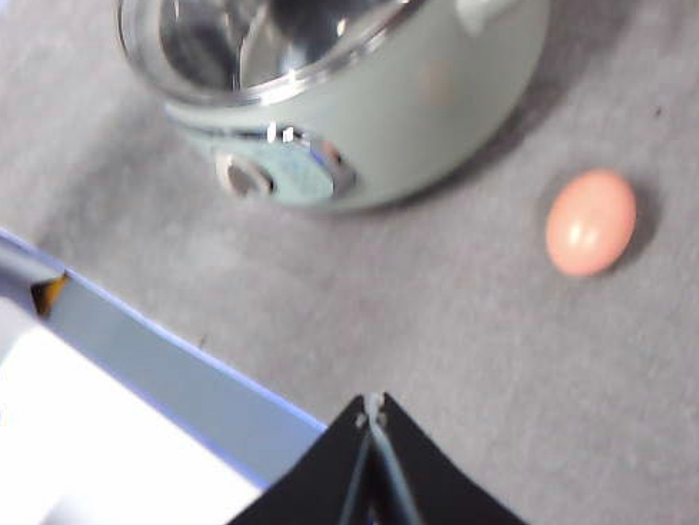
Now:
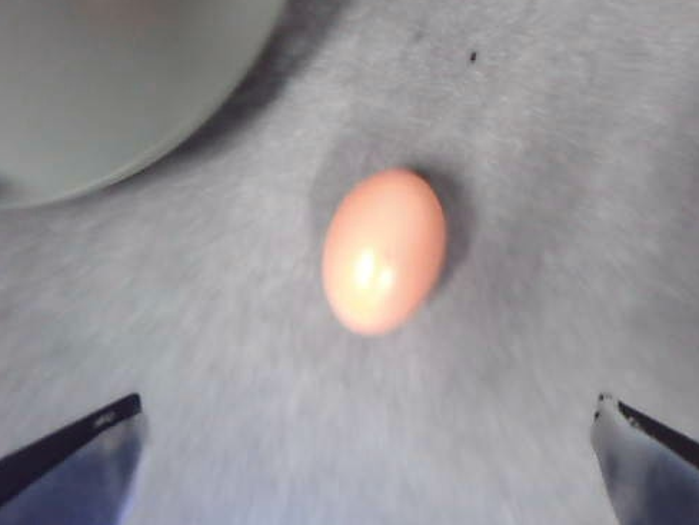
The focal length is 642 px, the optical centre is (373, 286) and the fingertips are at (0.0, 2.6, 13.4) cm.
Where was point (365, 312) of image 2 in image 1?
[574, 262]
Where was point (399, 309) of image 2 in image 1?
[599, 262]
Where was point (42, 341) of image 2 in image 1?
[351, 299]
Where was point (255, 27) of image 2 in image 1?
[503, 105]
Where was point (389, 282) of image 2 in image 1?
[592, 241]
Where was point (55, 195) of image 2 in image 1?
[379, 193]
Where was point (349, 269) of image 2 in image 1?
[563, 233]
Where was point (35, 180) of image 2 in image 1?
[374, 178]
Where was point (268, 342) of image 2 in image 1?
[502, 296]
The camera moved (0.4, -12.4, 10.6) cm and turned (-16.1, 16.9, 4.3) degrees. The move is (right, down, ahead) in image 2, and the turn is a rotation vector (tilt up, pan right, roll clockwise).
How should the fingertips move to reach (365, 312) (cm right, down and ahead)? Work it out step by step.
Match in image 1: (574, 262)
Lens distortion: small
Without the rotation = (574, 262) rotated by (16.1, -16.9, -4.3) degrees = (373, 71)
Parallax in y = 71 - 312 = -241 px
Pixels from centre = 71 - 286 = -215 px
Depth = (focal length * move down - pixels from centre * move ahead) / parallax = (642 * (-12.4) - (-215) * 10.6) / (-241) = (-7960.8 - (-2279)) / (-241) = -5681.8 / (-241) = 23.6 cm
Right of the camera = (x - centre x) * depth / focal length = (365 - 373) * 23.6 / 642 = -0.3 cm
Down from the camera = (y - centre y) * depth / focal length = (312 - 286) * 23.6 / 642 = 1.0 cm
From the fingertips = (right, down, depth) - fingertips = (-0.3, 1.0, 23.6) - (0.0, 2.6, 13.4) = (-0.3, -1.6, 10.2) cm
Between the fingers? no
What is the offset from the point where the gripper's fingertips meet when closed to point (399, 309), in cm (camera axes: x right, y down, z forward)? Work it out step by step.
Match in image 1: (599, 262)
Lens distortion: small
Without the rotation = (599, 262) rotated by (16.1, -16.9, -4.3) degrees = (397, 70)
Parallax in y = 70 - 309 = -239 px
Pixels from centre = 70 - 286 = -216 px
Depth = (focal length * move down - pixels from centre * move ahead) / parallax = (642 * (-12.4) - (-216) * 10.6) / (-239) = (-7960.8 - (-2289.6)) / (-239) = -5671.2 / (-239) = 23.7 cm
Right of the camera = (x - centre x) * depth / focal length = (399 - 373) * 23.7 / 642 = 1.0 cm
Down from the camera = (y - centre y) * depth / focal length = (309 - 286) * 23.7 / 642 = 0.8 cm
From the fingertips = (right, down, depth) - fingertips = (1.0, 0.8, 23.7) - (0.0, 2.6, 13.4) = (1.0, -1.8, 10.3) cm
Between the fingers? no
